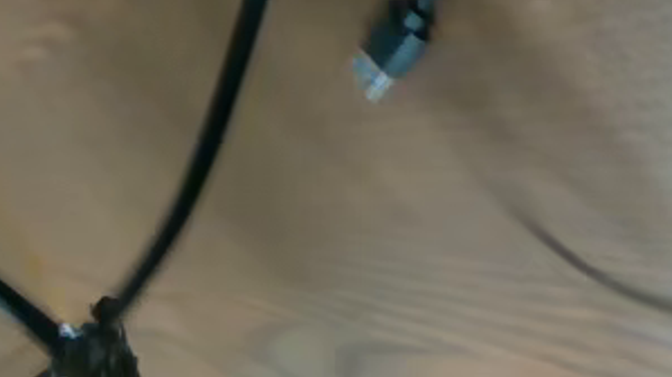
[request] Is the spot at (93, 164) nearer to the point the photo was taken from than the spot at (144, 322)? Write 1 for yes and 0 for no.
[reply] 1
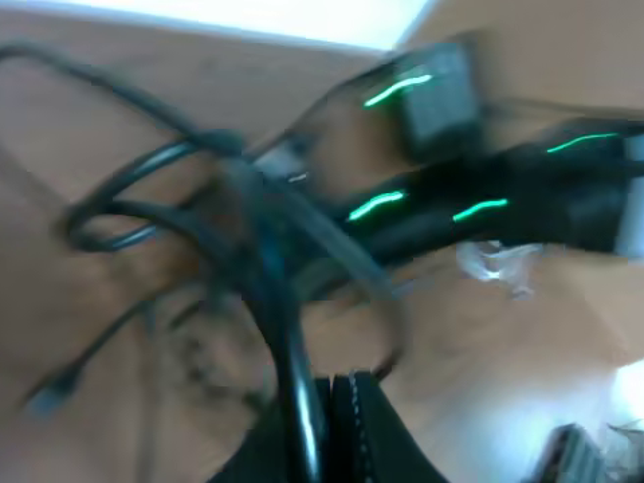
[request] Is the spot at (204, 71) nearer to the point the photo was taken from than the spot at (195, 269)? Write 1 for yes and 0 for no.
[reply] 0
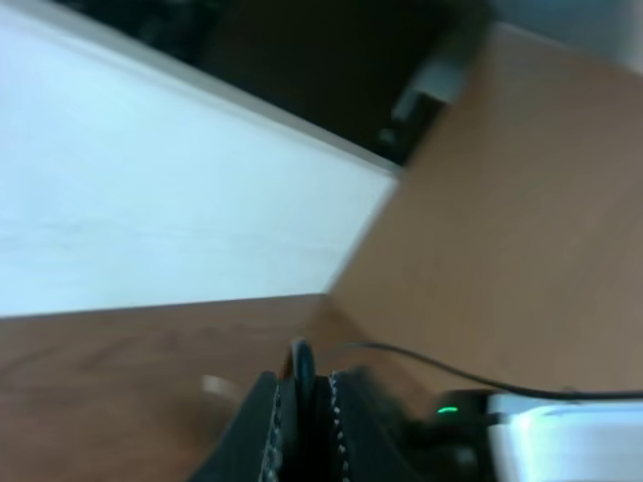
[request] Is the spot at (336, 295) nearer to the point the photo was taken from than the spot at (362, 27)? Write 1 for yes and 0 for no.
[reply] 0
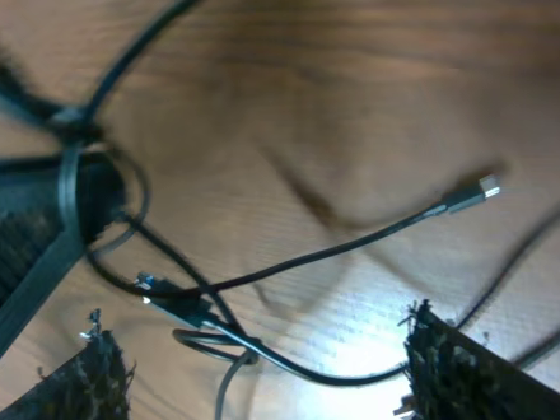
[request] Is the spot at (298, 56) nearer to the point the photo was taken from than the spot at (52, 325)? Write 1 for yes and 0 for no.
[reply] 1
